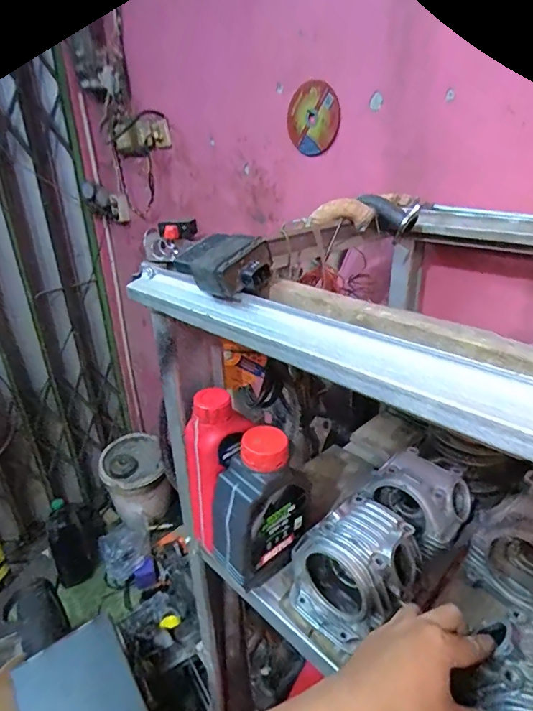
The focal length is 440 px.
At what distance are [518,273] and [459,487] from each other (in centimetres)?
41.7

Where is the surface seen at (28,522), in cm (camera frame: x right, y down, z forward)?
(-102.9, 72.2, 189.3)

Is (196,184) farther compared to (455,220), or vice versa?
(196,184)

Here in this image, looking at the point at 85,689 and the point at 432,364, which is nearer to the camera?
the point at 432,364

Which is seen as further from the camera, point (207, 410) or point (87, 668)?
point (87, 668)

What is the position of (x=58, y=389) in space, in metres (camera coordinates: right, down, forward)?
(-0.850, 0.140, 1.791)

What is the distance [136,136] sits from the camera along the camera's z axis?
1234 millimetres

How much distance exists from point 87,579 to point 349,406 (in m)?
1.37

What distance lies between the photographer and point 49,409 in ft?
6.04

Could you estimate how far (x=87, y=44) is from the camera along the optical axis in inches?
46.71

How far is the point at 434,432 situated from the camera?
2.257 ft

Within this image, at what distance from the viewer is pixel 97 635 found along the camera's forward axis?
1.05m

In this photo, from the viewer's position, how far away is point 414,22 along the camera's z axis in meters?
0.76

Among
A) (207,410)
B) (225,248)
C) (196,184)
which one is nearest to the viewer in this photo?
(225,248)

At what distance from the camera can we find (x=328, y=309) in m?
0.34

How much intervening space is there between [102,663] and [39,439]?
1182 millimetres

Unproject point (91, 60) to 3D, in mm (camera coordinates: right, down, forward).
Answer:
(-481, -811, 1205)

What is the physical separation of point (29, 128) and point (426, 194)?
1.07m

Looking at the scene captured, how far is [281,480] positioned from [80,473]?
6.294 feet

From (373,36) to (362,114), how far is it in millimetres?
127

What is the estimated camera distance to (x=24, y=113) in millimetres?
1124

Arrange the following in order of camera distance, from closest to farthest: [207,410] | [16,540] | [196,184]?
[207,410], [196,184], [16,540]

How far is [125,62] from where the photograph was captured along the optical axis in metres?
1.18
